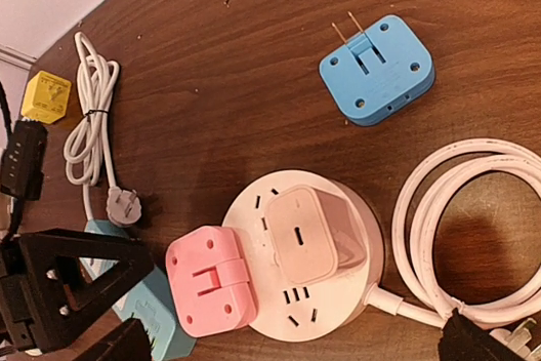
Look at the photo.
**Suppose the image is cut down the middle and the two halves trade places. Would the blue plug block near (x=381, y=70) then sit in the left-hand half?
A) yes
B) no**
A)

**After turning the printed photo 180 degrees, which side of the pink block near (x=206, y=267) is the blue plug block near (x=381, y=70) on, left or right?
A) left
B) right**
A)

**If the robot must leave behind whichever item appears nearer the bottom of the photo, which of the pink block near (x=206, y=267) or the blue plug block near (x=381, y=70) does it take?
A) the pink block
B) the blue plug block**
B)

